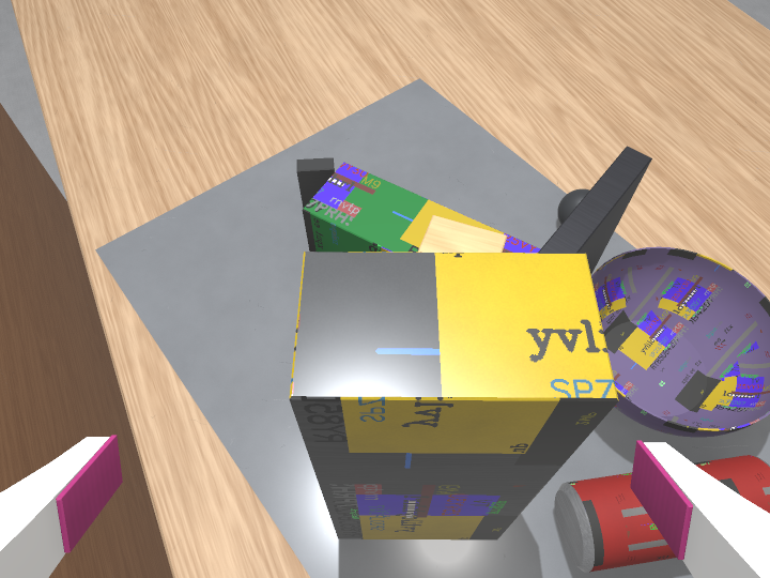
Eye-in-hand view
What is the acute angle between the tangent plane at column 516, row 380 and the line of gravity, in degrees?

90 deg

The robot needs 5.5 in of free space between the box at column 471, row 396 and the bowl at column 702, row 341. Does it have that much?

no

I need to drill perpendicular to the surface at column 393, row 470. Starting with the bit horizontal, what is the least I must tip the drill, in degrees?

0 deg

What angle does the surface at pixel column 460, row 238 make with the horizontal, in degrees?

0 deg

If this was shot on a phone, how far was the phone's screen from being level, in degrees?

33 deg

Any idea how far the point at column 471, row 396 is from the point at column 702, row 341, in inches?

13.8 in

